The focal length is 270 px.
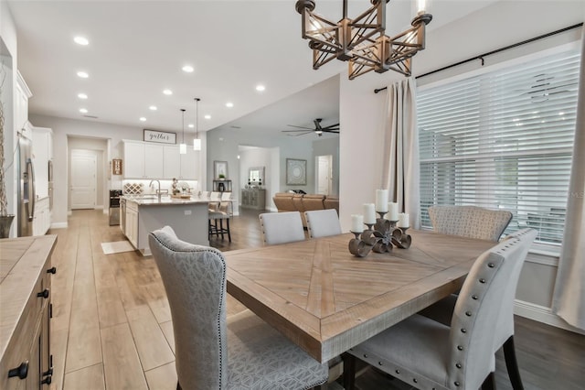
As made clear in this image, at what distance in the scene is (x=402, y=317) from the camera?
3.21 feet

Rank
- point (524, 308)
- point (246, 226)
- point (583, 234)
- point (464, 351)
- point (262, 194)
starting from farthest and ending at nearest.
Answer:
point (262, 194), point (246, 226), point (524, 308), point (583, 234), point (464, 351)

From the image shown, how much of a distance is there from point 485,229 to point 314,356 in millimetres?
2082

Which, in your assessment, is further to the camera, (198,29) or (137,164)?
(137,164)

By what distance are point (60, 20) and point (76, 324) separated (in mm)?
3016

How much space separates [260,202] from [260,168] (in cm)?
155

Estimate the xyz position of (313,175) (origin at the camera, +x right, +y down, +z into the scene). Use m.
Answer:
(0.93, -0.85, 11.78)

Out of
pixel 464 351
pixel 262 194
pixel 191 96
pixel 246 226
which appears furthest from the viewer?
pixel 262 194

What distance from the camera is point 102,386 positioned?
155 centimetres

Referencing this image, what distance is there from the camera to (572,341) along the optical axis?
202 centimetres

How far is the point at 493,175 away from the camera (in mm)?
2666

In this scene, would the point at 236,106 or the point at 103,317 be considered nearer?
the point at 103,317

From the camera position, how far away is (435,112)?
10.2 ft

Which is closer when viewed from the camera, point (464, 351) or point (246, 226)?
point (464, 351)

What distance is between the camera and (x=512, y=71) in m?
2.50

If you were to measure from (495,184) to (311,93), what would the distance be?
4009 mm

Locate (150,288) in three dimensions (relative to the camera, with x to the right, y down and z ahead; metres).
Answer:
(-1.54, 1.02, 2.94)

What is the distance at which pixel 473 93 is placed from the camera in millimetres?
2775

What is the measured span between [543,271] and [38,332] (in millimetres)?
3351

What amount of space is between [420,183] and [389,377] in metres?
2.22

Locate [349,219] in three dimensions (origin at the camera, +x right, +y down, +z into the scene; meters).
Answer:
(0.83, 0.35, 3.94)

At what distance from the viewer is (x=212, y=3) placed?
101 inches

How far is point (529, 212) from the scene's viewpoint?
2.46 metres
